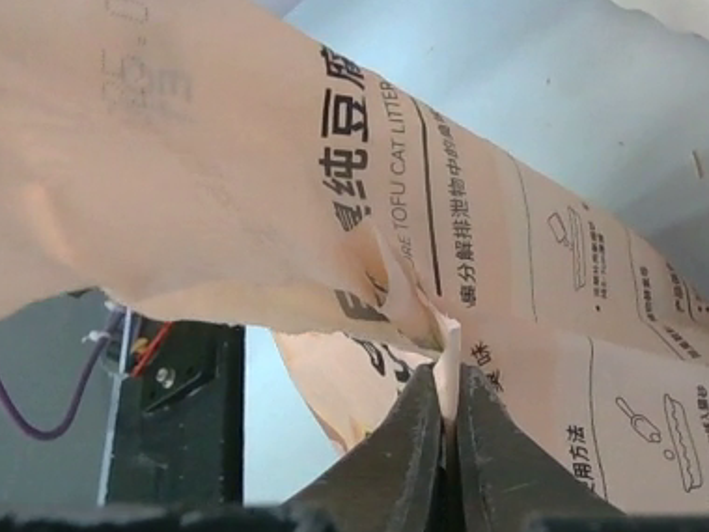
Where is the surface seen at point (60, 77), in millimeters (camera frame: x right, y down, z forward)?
(-51, -33, 137)

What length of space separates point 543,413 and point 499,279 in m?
0.034

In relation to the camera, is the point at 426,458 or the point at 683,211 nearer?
the point at 426,458

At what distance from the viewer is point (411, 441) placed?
0.327ft

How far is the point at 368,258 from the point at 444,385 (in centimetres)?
3.8

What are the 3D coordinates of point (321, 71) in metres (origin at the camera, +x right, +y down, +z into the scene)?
(-0.007, -0.043, 0.166)

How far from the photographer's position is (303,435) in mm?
416

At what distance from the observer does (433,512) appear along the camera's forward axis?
0.083m

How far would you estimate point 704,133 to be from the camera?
31.9 cm

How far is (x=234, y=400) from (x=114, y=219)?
1.184 feet

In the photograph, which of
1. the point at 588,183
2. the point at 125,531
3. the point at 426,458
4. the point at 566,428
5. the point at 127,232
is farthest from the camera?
the point at 588,183

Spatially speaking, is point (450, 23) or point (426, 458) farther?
point (450, 23)

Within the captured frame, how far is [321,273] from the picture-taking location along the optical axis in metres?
0.142

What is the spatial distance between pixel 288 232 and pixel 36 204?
42 millimetres

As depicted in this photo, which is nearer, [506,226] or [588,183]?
[506,226]

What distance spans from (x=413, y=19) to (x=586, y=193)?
0.247 metres

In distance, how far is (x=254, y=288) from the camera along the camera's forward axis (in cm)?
13.6

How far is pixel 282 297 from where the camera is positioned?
13.8 centimetres

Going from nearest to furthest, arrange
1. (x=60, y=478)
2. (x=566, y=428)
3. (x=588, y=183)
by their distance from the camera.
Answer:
1. (x=566, y=428)
2. (x=588, y=183)
3. (x=60, y=478)

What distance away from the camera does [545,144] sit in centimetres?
38.8

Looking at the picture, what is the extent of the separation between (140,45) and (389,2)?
1.522 feet

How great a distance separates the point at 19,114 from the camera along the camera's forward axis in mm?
132

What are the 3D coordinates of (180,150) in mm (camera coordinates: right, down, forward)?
(-32, -21, 142)
